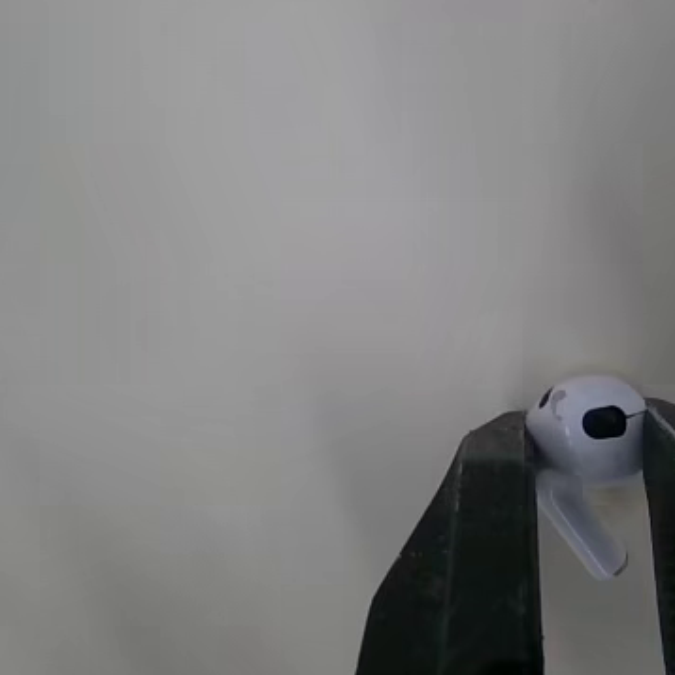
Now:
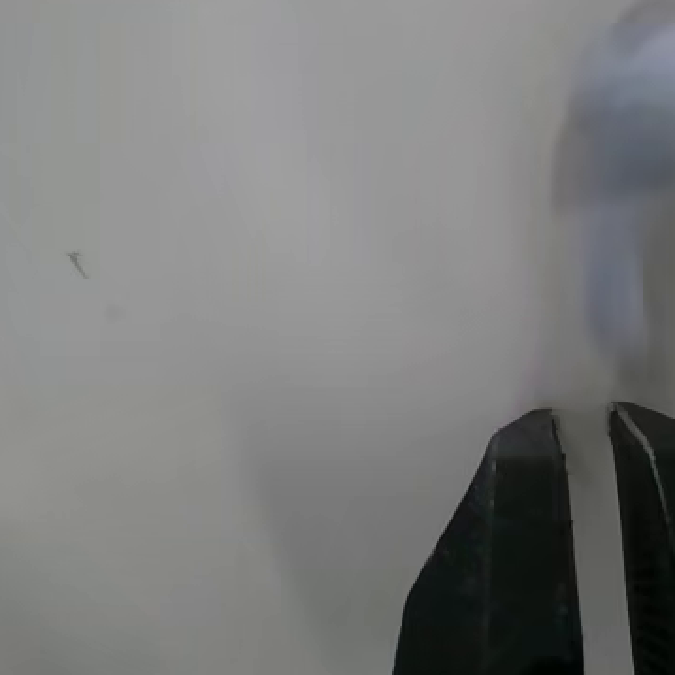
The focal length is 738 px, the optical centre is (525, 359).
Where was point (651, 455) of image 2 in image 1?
on the gripper
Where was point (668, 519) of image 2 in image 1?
on the gripper
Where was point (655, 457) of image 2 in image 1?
on the gripper
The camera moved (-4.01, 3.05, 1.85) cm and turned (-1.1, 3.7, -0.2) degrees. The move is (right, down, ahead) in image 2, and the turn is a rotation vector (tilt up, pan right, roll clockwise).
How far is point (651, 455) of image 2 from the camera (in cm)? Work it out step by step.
Match in image 1: it moves with the camera, so can't triangulate
Estimated depth ≈ 7.8 cm
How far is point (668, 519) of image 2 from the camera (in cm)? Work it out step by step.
Match in image 1: it moves with the camera, so can't triangulate
Estimated depth ≈ 7.0 cm
